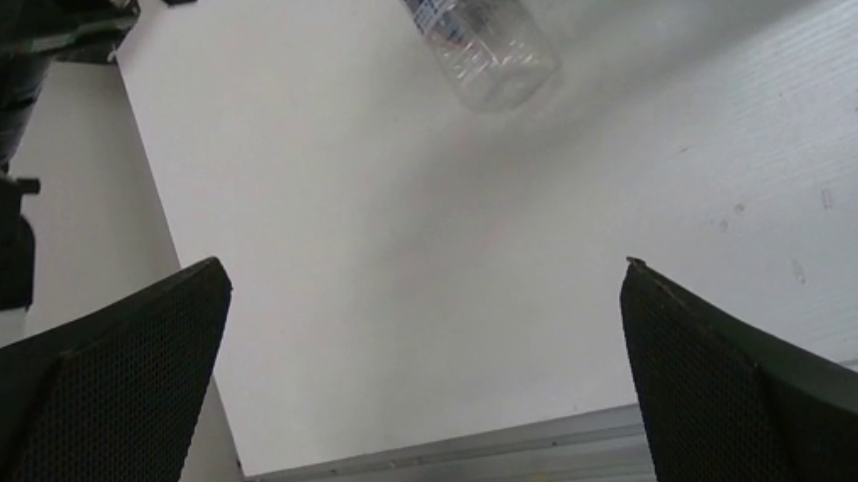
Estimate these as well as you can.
Question: Camera distance of the bottle at (489, 46)? Give it in centimeters.
Answer: Approximately 52.0 cm

Question: Would you need to slide right to line up with the bottle at (489, 46)? (Y/N)
Answer: Y

